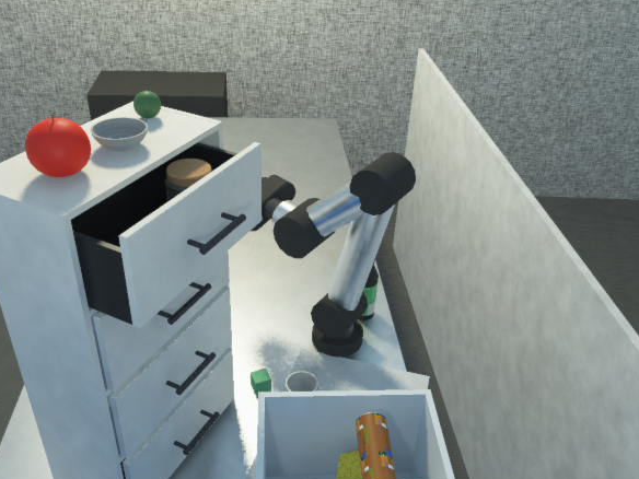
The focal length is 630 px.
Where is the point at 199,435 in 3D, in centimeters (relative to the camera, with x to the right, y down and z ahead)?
(-22.1, 36.2, 115.9)

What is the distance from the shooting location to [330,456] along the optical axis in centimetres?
116.8

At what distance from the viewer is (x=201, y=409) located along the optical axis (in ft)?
3.977

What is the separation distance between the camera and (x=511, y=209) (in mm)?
1630

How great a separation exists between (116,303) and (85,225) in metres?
0.168

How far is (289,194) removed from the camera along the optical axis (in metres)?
1.406

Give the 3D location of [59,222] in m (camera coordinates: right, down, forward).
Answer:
(-0.314, -0.021, 0.763)

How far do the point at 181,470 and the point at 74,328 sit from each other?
1.521 feet

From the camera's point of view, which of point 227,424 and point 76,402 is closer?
point 76,402

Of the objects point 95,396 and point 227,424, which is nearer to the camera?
point 95,396

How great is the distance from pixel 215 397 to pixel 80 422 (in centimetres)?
30.7

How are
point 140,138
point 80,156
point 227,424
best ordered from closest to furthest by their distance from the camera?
point 80,156 → point 140,138 → point 227,424

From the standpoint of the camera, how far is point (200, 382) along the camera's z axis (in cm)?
118.1

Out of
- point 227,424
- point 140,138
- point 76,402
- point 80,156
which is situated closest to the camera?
point 80,156

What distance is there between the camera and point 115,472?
40.42 inches

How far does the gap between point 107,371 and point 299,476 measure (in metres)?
0.467

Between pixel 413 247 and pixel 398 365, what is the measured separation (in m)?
1.262

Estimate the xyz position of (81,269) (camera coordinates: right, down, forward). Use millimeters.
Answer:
(-309, 39, 820)

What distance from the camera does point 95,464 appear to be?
104.3cm

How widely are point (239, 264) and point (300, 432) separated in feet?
2.357

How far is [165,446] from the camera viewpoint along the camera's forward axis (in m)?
1.123

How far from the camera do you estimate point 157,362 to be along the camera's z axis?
1017 millimetres
